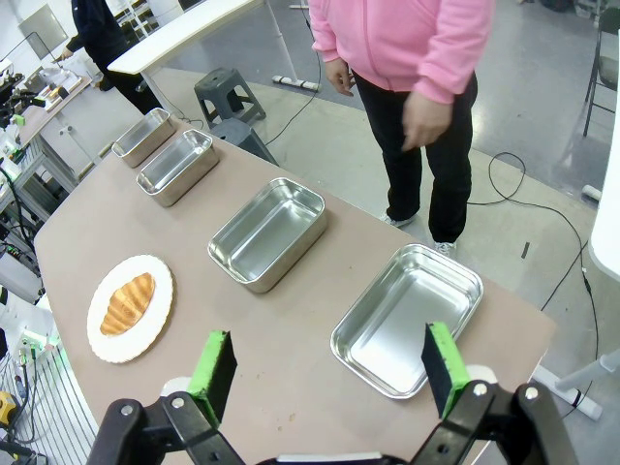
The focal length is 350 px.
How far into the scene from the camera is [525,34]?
2206mm

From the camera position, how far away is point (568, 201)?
136.9 centimetres

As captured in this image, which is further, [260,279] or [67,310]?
[67,310]

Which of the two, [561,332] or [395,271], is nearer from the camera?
[395,271]

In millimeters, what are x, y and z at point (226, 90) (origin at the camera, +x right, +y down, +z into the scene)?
(-571, -1010, 2175)

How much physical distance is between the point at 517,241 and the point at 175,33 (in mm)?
2072

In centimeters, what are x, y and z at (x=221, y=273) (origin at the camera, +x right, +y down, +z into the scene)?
(-15.3, 5.8, 58.4)

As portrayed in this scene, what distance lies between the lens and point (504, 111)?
1.80 meters

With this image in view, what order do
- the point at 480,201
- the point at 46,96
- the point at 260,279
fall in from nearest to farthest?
the point at 260,279, the point at 480,201, the point at 46,96

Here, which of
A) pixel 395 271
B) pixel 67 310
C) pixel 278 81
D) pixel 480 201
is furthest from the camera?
pixel 278 81

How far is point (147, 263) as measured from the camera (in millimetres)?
631

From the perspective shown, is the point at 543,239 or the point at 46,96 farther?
the point at 46,96

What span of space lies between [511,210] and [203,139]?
137.7 cm

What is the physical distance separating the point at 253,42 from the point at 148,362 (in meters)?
3.75

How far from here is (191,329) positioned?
53.8cm

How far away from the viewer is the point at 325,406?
1.373ft

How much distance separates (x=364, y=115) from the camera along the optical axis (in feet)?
7.03

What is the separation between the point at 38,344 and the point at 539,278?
1.81 metres

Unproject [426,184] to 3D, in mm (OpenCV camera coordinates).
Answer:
(591, -283, 1704)

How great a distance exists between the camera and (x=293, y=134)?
7.380 feet

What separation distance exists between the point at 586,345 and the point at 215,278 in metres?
1.37

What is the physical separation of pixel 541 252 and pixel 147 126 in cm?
158.7

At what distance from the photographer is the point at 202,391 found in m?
0.10
